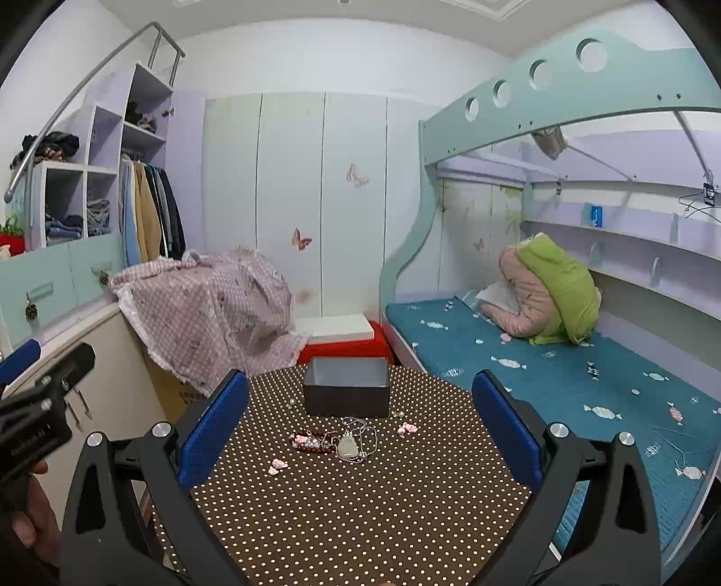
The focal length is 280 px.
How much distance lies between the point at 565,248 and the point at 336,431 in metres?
1.824

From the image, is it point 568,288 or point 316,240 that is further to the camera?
point 316,240

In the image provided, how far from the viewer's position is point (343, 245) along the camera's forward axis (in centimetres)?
170.3

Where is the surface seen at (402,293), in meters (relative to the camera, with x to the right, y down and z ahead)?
(0.279, -0.005, 1.837)

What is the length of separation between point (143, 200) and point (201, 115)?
699 millimetres

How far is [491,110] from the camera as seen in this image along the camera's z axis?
2.800 feet

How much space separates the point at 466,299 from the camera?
180.7 cm

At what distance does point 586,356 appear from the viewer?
101.4 cm

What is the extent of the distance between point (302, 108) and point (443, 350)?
1.600m

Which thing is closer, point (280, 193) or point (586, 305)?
point (586, 305)

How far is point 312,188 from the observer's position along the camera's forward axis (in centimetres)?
157.2

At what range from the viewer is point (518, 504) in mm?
231

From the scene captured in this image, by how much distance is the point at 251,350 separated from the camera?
122.2cm

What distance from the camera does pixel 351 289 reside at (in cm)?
178.5

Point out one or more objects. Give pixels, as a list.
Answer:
- cardboard box (189,397)
- loose silver chain necklace (361,435)

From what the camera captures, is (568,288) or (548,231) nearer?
(568,288)

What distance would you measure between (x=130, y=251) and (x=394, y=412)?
1249mm

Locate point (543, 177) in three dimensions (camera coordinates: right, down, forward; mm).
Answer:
(1355, -857, 1595)
